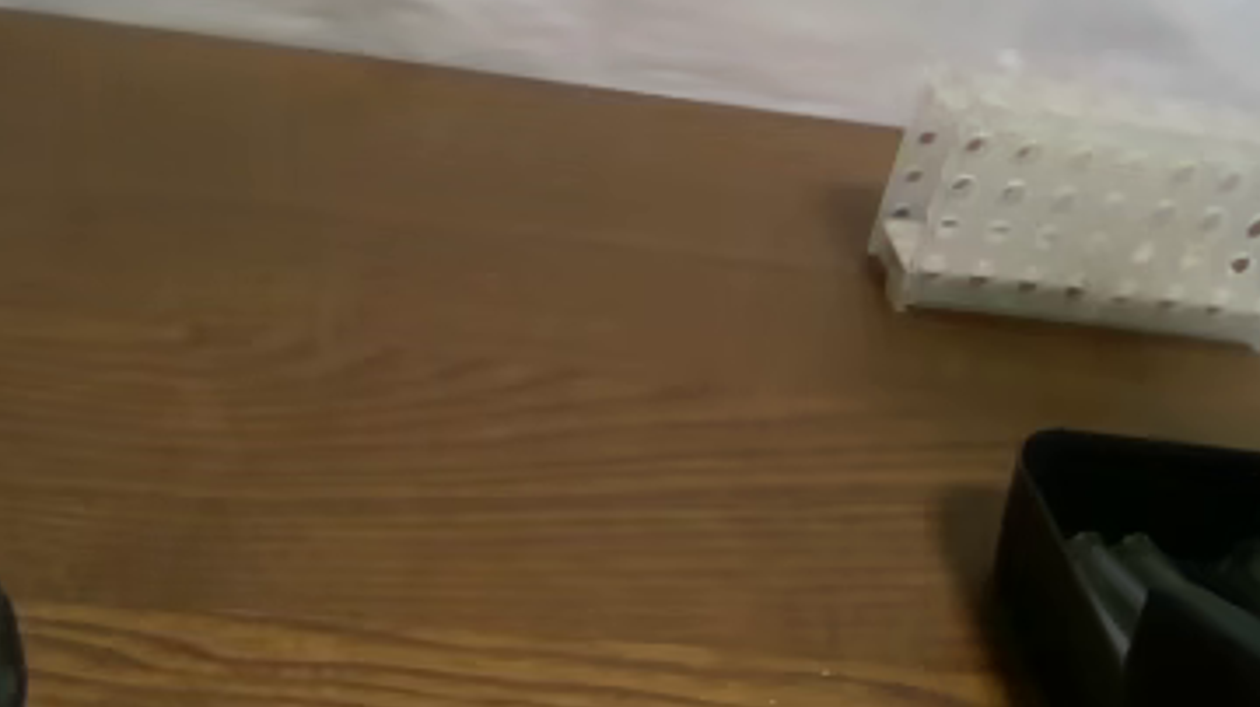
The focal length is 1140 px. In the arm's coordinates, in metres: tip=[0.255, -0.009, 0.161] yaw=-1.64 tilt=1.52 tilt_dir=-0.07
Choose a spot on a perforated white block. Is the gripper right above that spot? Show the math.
Perforated white block: at (1104, 211)
Where the gripper would land: below the picture
Offset right in the picture ≈ 0.232 m
Offset up in the picture ≈ 0.357 m
Picture right, in the arm's axes = (cos(yaw), sin(yaw)) = (cos(-1.64), sin(-1.64)) = (-0.069, -0.998)
Picture up, in the arm's axes = (-sin(yaw), cos(yaw)) = (0.998, -0.069)
Move = offset right · picture right + offset up · picture up = 0.232 · (-0.069, -0.998) + 0.357 · (0.998, -0.069) = (0.340, -0.256) m
Target = tip + move = (0.255, -0.009) + (0.340, -0.256) = (0.595, -0.265) m
Length of the move = √(0.340² + (-0.256)²) = 0.426 m
Lined up (within 0.02 m)? 0.426 ≥ 0.02, so no
